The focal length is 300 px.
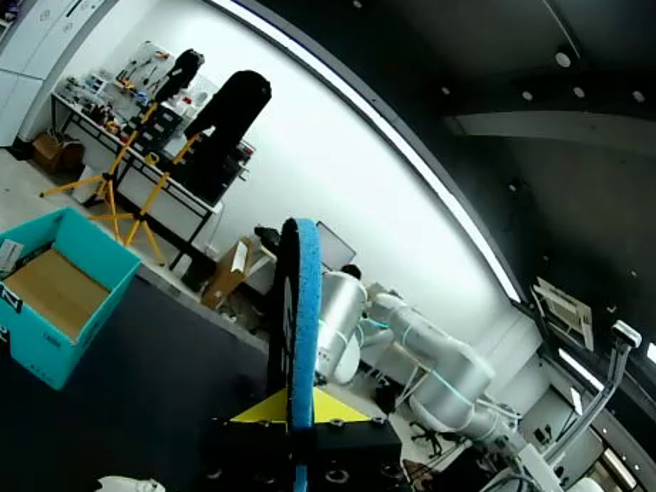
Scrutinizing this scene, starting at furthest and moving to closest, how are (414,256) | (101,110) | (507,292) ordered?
(507,292), (414,256), (101,110)

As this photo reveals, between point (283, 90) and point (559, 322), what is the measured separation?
178.07 inches

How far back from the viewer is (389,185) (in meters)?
3.399

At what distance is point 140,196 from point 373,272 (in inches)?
114.44

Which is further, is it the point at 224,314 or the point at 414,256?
the point at 414,256

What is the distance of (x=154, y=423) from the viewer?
0.476 meters

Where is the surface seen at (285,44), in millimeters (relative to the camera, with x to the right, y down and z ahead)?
(-377, -2029, 2500)

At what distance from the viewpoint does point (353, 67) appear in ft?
8.603

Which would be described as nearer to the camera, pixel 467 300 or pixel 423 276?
pixel 423 276

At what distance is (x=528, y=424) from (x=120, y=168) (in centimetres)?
830.9

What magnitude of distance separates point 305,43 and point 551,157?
8.587ft

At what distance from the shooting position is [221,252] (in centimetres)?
316.3

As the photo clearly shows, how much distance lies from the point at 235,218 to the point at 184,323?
2.329 metres

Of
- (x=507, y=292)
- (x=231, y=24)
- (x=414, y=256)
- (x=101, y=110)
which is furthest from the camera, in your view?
(x=507, y=292)

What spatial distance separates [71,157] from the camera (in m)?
2.228

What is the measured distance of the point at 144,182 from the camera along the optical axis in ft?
9.388

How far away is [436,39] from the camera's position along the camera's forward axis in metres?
2.198

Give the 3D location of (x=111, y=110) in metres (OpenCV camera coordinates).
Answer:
(-2.117, -1.446, 2.223)

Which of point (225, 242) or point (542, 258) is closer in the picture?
point (225, 242)

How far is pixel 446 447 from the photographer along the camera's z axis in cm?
326.7

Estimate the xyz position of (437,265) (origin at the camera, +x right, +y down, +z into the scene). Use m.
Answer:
(1.465, 0.234, 3.829)

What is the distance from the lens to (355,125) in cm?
314.7

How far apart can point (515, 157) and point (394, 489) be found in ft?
11.795
